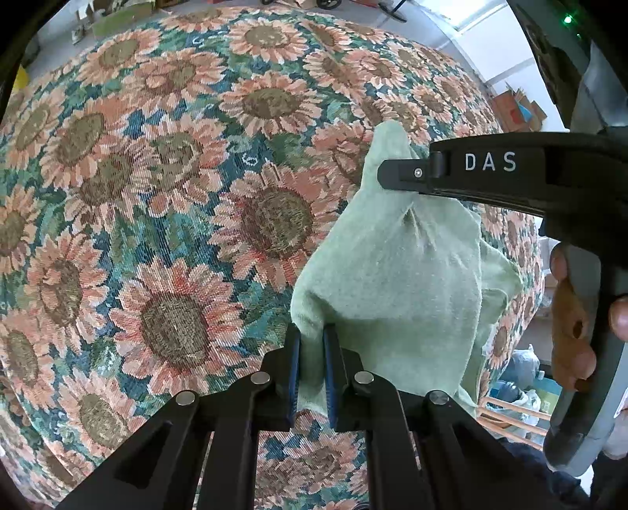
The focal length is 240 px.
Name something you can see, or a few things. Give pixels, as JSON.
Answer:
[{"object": "pale green cloth", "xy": [397, 275]}]

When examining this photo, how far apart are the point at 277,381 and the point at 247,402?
0.051 ft

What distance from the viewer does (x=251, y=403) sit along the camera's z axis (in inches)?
2.74

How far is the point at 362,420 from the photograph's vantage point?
0.218 feet

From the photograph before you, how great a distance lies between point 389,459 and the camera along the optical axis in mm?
43

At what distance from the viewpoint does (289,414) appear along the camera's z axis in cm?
7.0

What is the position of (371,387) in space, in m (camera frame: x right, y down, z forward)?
(0.021, 0.043, 0.076)

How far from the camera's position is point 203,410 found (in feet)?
0.224

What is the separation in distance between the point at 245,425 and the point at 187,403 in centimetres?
2.4

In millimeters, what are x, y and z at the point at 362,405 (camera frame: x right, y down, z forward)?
(18, 48, 72)

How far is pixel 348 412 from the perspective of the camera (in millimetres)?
69

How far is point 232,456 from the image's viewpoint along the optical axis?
0.045m

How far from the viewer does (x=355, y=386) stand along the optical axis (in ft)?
0.253

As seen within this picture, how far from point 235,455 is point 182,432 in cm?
2.3
